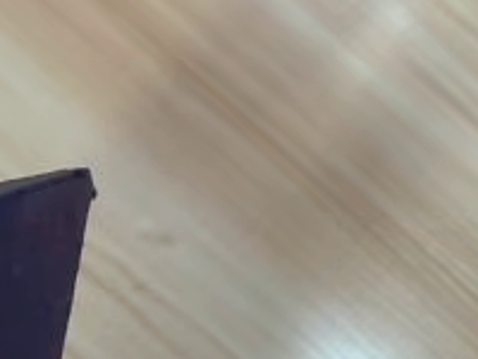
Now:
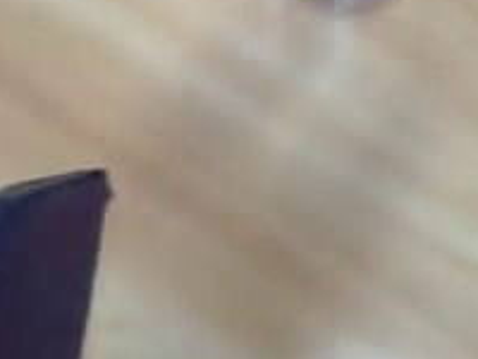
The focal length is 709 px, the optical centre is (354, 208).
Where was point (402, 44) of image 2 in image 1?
out of view
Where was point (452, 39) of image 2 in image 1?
out of view
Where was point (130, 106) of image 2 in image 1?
[201, 12]
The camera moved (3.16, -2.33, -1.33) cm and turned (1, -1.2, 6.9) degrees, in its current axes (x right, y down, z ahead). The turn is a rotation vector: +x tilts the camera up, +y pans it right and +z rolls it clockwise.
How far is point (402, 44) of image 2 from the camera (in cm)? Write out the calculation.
Match in image 1: out of view, so can't triangulate
Depth ≈ 32.2 cm
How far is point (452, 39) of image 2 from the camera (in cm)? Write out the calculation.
Match in image 1: out of view, so can't triangulate
Depth ≈ 32.4 cm
